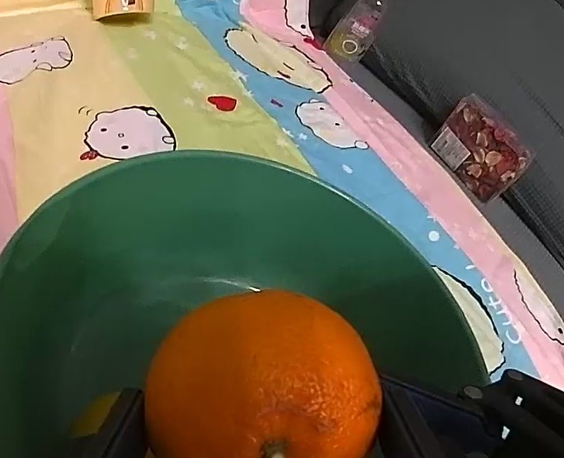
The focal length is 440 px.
Prompt: Is point (475, 174) more distant from the camera than 0.3 m?
a. No
b. Yes
Response: b

Prompt: I need to know which of point (483, 52) and point (18, 253) is farther from the camera.
a. point (18, 253)
b. point (483, 52)
Response: b

Prompt: At what distance from the camera does point (163, 204) appear?
a. 0.112 m
b. 0.321 m
c. 0.189 m
Response: c

Prompt: distance point (312, 192) and point (163, 204)
a. 0.157 m
b. 0.072 m
Response: b

Prompt: Calculate the distance from point (219, 7) to point (57, 90).
a. 0.538 m
b. 0.331 m
Response: b

Prompt: does point (312, 192) exceed 0.47 m in distance from the camera
a. No
b. Yes
Response: a

Prompt: What is the distance between the camera and point (219, 7)?
a. 0.951 m
b. 0.547 m
Response: b

